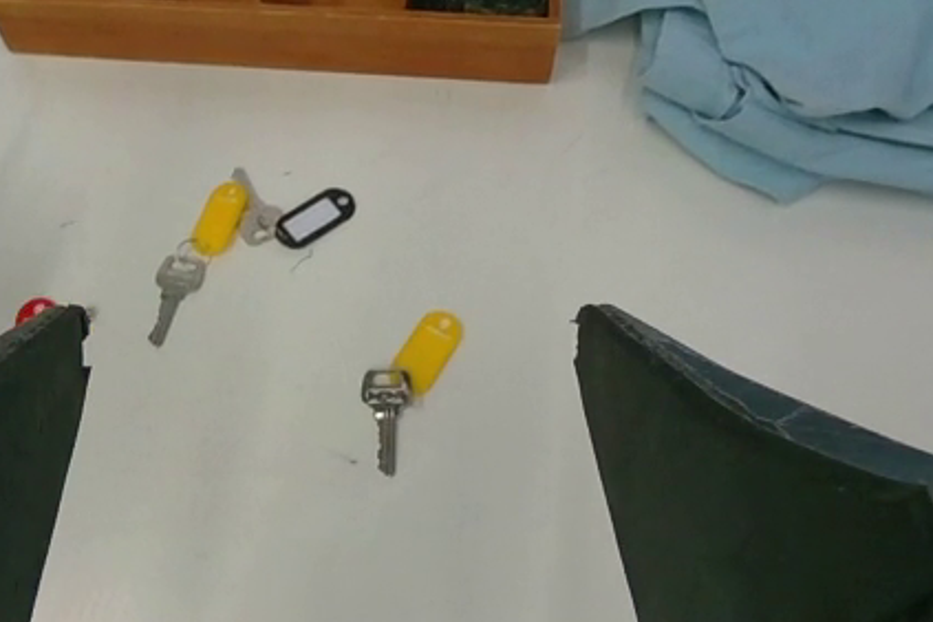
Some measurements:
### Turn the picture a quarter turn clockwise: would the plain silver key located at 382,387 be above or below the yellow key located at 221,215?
Below

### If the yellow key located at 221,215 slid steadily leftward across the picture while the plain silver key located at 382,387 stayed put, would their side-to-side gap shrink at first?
No

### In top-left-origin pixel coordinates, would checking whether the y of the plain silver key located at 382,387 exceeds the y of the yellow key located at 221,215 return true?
Yes

